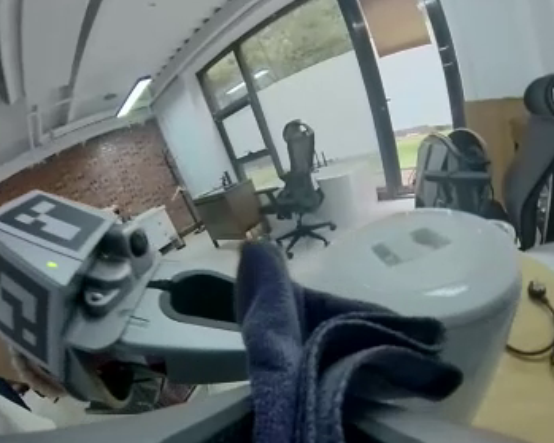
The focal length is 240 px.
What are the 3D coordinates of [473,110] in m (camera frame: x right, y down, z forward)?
(1.593, -0.998, 1.579)

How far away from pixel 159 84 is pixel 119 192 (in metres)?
1.94

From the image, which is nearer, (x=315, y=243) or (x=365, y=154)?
(x=315, y=243)

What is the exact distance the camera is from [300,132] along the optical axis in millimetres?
1930

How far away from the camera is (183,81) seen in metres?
3.52

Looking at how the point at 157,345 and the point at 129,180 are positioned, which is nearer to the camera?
the point at 157,345

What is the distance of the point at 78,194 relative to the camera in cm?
336.8

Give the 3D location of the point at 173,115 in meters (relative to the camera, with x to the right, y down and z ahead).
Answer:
(-1.804, -1.898, 4.007)

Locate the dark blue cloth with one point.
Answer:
[296, 404]

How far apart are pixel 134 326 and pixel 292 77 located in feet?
10.88

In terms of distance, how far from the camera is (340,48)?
2351mm

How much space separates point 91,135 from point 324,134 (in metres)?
3.77

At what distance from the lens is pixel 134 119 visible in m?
4.04

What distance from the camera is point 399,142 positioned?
248.1cm

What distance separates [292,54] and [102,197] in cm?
357.0

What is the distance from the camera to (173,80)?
3.62 m

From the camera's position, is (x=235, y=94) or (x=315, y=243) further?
(x=235, y=94)

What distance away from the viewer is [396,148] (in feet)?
8.13
